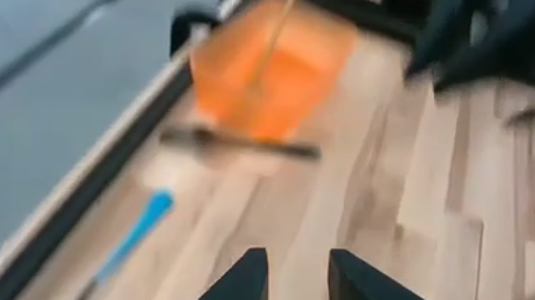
### If the blue handle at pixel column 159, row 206 were slid right in the camera's view with the gripper held still, would the two get closer?
yes

### Splitting the photo into two halves along a vertical line through the gripper, is the blue handle found in the left or right part?
left

